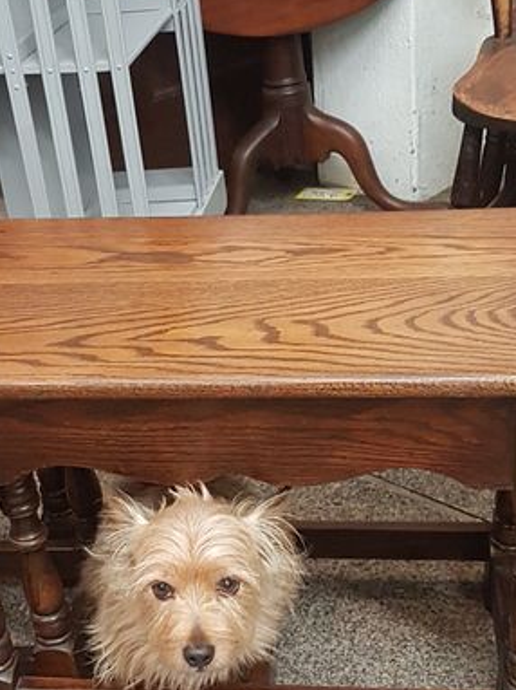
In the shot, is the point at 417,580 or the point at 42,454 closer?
the point at 42,454

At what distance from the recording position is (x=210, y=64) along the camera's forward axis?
108 inches

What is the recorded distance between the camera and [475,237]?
1.39 metres

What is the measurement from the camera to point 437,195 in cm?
278

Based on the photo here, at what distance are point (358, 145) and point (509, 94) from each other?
2.57ft

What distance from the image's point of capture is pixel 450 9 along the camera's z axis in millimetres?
2624

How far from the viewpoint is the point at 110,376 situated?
1179 mm

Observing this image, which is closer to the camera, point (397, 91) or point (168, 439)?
point (168, 439)

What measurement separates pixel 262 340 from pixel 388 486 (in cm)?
75

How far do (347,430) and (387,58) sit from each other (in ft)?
5.25

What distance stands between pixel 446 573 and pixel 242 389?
2.18 ft

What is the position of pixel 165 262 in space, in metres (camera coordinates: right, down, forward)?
(-0.10, -0.09, 1.39)

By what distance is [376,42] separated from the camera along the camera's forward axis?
2.63 metres

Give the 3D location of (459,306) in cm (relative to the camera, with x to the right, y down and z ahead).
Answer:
(20, -4, 124)

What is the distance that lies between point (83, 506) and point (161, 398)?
1.92 ft

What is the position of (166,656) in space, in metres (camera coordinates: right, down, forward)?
(-0.10, 0.33, 1.31)

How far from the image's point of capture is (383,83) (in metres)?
2.66

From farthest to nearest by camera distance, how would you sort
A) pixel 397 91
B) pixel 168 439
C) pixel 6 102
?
pixel 397 91, pixel 6 102, pixel 168 439

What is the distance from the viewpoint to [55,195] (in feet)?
6.53

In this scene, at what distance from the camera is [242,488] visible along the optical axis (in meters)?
1.69

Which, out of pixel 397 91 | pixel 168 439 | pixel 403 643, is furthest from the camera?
pixel 397 91

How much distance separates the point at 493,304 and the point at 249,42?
5.30ft
